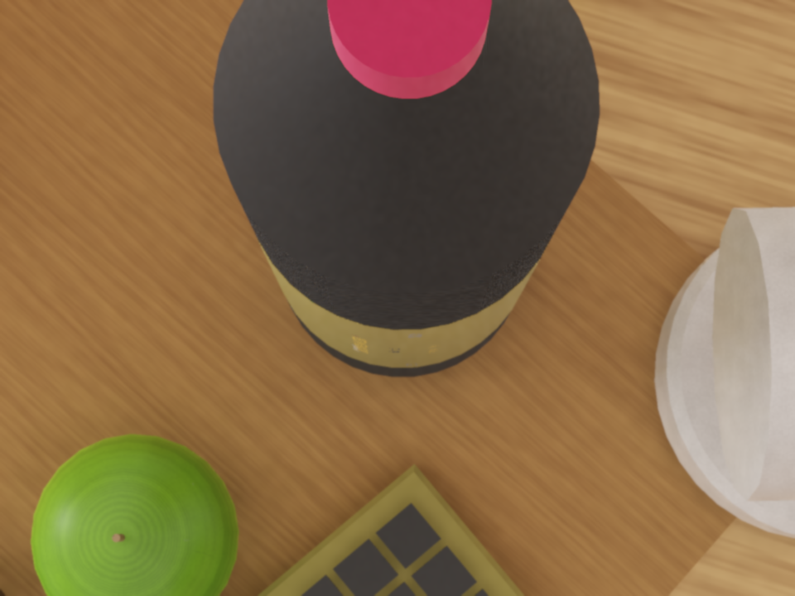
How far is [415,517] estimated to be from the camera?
1.965ft

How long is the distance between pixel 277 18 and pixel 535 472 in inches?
11.18

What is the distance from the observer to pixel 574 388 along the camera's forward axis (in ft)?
2.040

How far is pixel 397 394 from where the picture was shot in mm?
621

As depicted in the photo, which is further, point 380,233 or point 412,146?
point 380,233

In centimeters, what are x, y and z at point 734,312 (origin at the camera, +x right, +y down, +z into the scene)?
(10.1, 0.4, 52.3)

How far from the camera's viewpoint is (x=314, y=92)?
0.353 metres

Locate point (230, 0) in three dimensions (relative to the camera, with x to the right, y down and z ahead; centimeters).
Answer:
(-6.1, -10.9, 64.0)

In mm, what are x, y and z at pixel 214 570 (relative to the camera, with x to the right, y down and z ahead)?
(-59, 88, 567)

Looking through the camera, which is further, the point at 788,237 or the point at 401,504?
the point at 401,504

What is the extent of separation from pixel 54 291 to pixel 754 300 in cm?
25.9

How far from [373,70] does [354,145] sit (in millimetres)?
37

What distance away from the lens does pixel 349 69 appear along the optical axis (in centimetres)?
33.1

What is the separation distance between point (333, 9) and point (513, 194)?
7.4cm

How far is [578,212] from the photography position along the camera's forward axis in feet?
2.066

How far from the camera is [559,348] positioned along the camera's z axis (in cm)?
62.4

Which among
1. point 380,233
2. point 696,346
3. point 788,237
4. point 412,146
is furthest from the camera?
point 696,346

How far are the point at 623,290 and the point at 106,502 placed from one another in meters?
0.199

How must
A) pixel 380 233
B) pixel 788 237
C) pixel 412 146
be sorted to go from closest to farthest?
pixel 412 146
pixel 380 233
pixel 788 237

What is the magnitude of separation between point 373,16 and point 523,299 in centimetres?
31.5

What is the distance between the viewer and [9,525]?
0.615m

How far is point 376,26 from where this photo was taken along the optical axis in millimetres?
319
